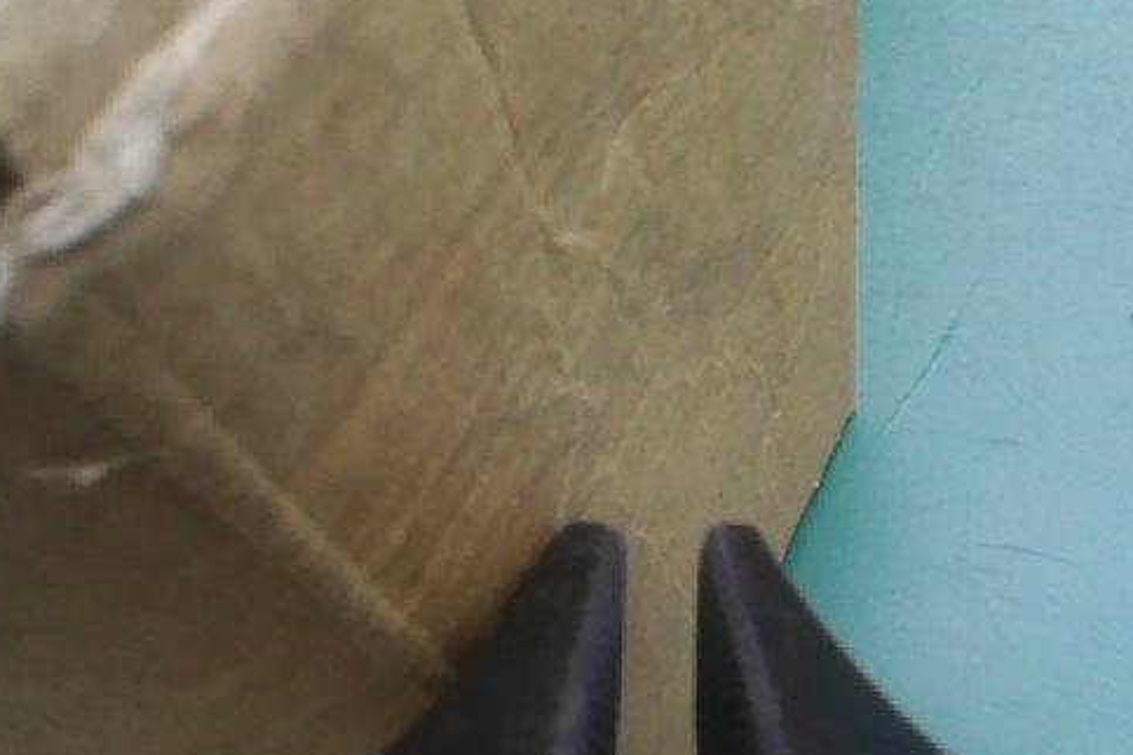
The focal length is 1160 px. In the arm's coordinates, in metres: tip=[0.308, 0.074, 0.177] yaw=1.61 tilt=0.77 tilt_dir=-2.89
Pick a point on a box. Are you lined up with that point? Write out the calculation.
Box: at (660, 242)
Going straight down, the gripper lands at: (757, 688)
Gap right in the image ≈ 0.002 m
Gap up in the image ≈ 0.035 m
Image right, in the arm's axes = (cos(yaw), sin(yaw)) = (cos(1.61), sin(1.61)) = (-0.039, 0.999)
Image up, in the arm's axes = (-sin(yaw), cos(yaw)) = (-0.999, -0.039)
Move = gap right * image right + gap up * image up = 0.002 * (-0.039, 0.999) + 0.035 * (-0.999, -0.039) = (-0.035, 0.001) m
New position = tip + move = (0.308, 0.074) + (-0.035, 0.001) = (0.273, 0.075) m
Distance to move = sqrt((-0.035)^2 + 0.001^2) = 0.035 m
Lined up (within 0.02 m)? 0.035 >= 0.02, so no
